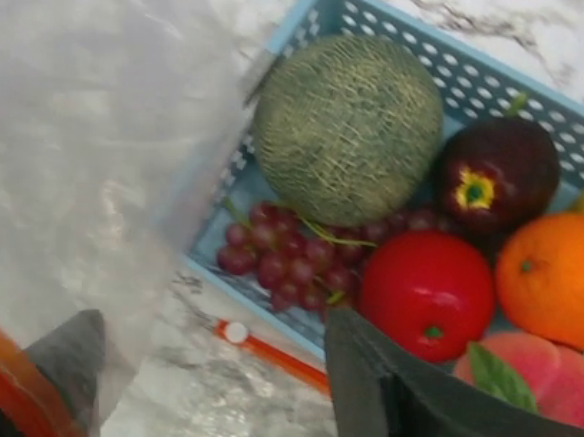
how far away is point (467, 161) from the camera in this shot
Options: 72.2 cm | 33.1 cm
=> 33.1 cm
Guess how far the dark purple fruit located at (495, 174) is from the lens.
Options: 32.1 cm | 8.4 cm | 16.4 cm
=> 32.1 cm
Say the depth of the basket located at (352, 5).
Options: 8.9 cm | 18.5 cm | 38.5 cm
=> 38.5 cm
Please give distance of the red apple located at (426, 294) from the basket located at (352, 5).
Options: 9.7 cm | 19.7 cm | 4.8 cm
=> 19.7 cm
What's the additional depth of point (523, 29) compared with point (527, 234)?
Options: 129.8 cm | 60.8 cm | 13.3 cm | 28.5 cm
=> 13.3 cm
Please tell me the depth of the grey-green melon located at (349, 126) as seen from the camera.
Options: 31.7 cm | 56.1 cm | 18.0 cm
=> 31.7 cm
